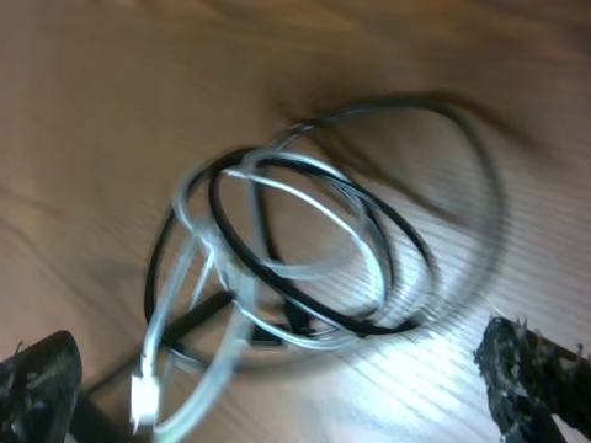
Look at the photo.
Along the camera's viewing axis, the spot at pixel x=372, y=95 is 19.4 cm out.
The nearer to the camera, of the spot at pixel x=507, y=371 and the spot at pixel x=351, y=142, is the spot at pixel x=507, y=371.
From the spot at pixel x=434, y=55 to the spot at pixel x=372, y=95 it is 3.1 cm.
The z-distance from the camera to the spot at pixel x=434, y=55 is 17.7 cm.
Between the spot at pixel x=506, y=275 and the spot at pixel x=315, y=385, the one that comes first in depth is the spot at pixel x=506, y=275.
